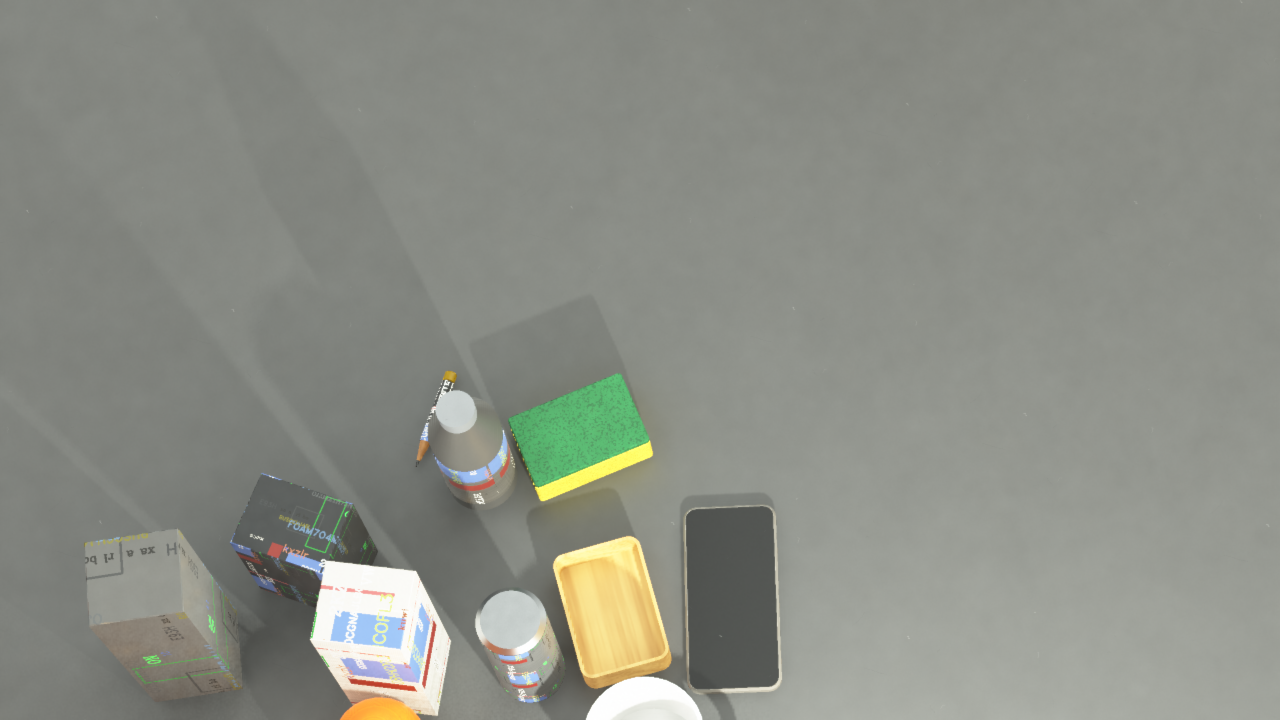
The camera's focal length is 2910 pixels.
(1) Find the depth of the phone at x=732, y=599. (in metres)
Solution: It's roughly 2.27 m from the lens.
(2) Tell me the distance from the viewpoint to the bottle at x=472, y=451. (in metres)
Solution: Its depth is about 2.23 m.
(3) Give the depth of the surface at x=115, y=605 relative to the camera. (in metres)
Solution: 2.11 m.
(4) Tell me how far into the scene the box at x=381, y=635 sits, measured from the camera. (in metres)
Solution: Looks like 2.11 m.
(5) If you measured from the camera, would the surface at x=176, y=597 or the surface at x=513, y=120 be closer?
Solution: The surface at x=176, y=597 is nearer.
(6) What's the camera's distance to the surface at x=503, y=675 (metres)?
Solution: Around 2.20 m.
(7) Is the surface at x=30, y=575 at less than 3 m from the camera?
Solution: yes
(8) I want to know how far the surface at x=483, y=219 is from the camera. (in metres)
Solution: The depth is 2.43 m.
